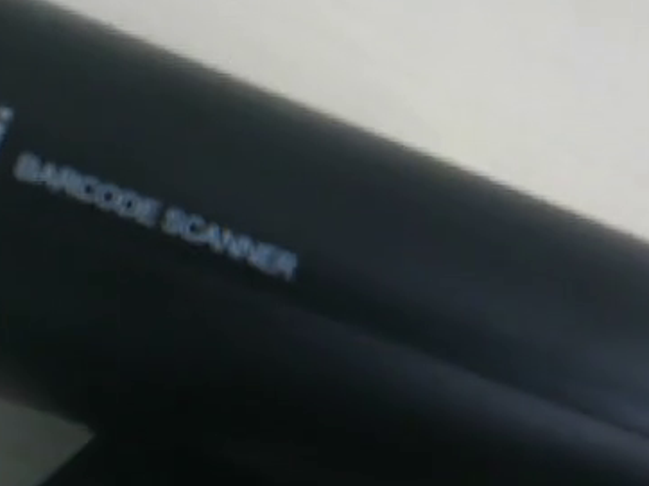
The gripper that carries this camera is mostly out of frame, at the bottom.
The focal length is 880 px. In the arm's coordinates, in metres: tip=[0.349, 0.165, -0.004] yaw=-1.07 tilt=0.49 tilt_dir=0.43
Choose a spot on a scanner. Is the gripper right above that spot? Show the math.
Scanner: at (251, 307)
Where the gripper would land: (368, 472)
Error right in the picture ≈ -0.013 m
Error up in the picture ≈ 0.020 m
Picture right, in the arm's axes = (cos(yaw), sin(yaw)) = (cos(-1.07), sin(-1.07)) = (0.480, -0.877)
Picture up, in the arm's axes = (-sin(yaw), cos(yaw)) = (0.877, 0.480)
Move = error right × picture right + error up × picture up = -0.013 × (0.480, -0.877) + 0.020 × (0.877, 0.480) = (0.011, 0.021) m
Target = tip + move = (0.349, 0.165) + (0.011, 0.021) = (0.360, 0.186) m
Length of the move = √(0.011² + 0.021²) = 0.024 m
Lined up (within 0.02 m)? 0.024 ≥ 0.02, so no
